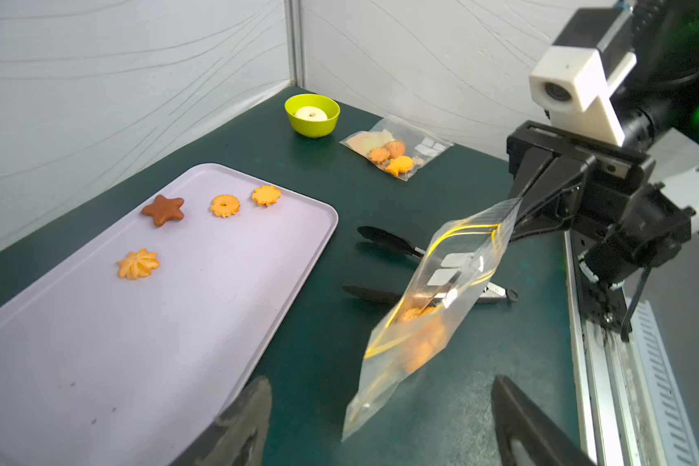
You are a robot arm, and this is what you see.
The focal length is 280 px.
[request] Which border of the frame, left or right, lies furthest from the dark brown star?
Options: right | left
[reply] right
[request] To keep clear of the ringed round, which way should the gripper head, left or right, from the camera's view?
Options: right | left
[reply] right
